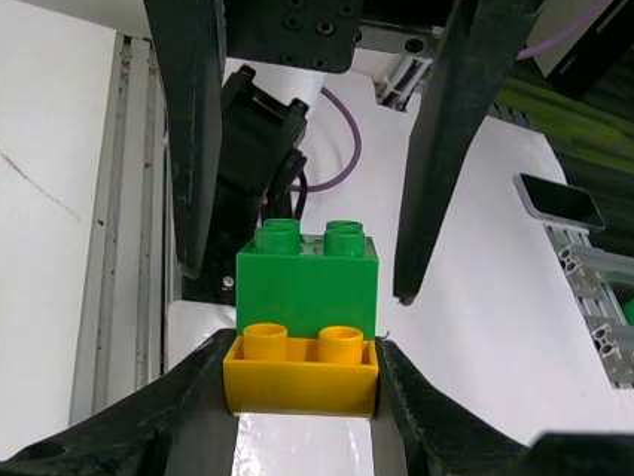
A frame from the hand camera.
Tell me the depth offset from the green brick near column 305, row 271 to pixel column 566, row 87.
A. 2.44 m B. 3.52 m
B. 3.52 m
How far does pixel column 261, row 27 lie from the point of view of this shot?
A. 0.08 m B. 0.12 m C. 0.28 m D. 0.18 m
D. 0.18 m
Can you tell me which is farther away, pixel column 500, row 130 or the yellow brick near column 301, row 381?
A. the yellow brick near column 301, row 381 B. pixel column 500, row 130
B. pixel column 500, row 130
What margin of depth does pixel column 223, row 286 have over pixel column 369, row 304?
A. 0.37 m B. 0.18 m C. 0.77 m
A. 0.37 m
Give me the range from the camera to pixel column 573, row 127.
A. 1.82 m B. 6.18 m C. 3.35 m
C. 3.35 m
